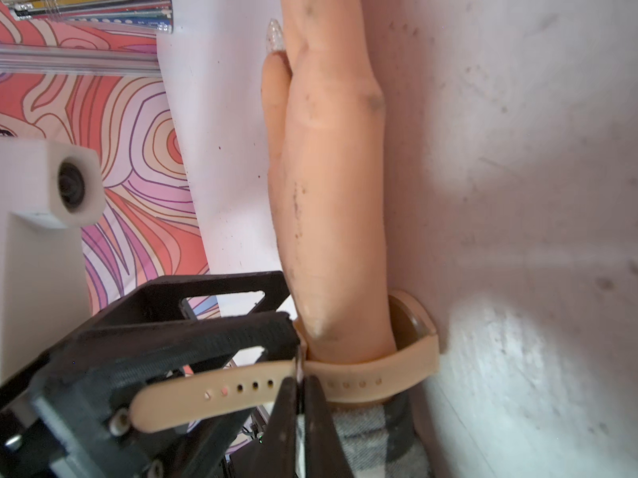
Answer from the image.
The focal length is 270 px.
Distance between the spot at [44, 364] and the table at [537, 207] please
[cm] 17.6
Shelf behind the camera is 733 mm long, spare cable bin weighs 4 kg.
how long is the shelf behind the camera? 733 mm long
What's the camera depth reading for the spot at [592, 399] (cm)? 7.4
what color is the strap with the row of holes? The strap is beige.
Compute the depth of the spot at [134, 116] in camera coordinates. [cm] 62.3
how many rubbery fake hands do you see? There is one fake hand.
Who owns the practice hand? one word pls Unknown
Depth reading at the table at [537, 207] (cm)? 7.2
